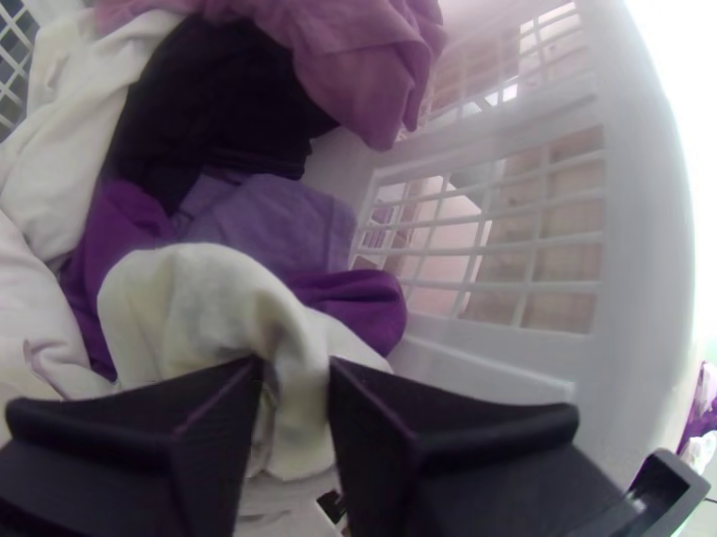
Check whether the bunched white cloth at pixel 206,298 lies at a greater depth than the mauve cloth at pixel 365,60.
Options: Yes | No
No
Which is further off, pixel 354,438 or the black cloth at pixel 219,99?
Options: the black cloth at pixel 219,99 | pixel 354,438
the black cloth at pixel 219,99
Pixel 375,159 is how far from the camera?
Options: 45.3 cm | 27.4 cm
27.4 cm
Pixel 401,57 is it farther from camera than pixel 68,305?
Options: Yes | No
Yes
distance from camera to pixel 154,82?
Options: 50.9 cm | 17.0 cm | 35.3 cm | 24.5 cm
17.0 cm
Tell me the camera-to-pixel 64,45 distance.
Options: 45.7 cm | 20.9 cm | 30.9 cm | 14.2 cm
14.2 cm
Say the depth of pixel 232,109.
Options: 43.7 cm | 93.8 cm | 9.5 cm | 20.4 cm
20.4 cm
